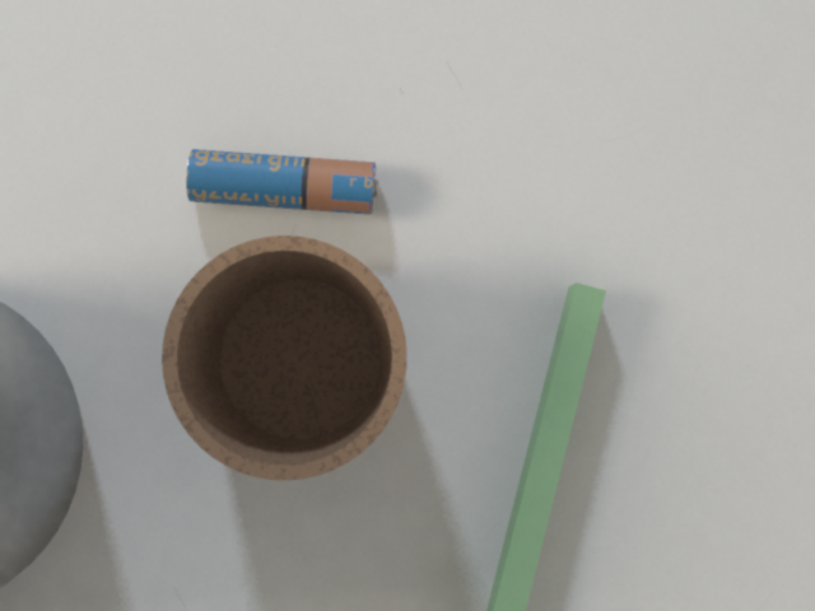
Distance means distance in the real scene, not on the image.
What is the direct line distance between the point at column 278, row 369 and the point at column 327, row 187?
5.1cm

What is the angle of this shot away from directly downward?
3 deg

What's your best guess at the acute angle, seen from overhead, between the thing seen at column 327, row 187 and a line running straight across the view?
4 deg

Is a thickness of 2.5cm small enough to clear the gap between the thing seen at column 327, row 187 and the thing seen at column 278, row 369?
No

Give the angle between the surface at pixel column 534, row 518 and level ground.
0 deg

